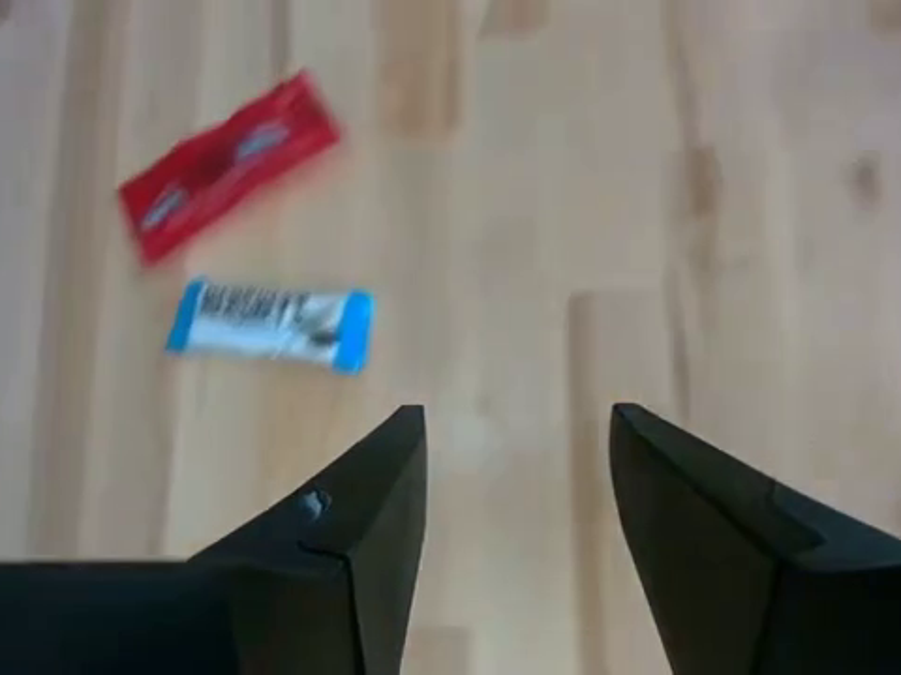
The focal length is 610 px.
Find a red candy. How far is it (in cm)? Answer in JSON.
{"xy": [280, 130], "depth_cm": 28.8}
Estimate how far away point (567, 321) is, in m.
0.260
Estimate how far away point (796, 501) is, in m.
0.071
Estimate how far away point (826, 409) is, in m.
0.240
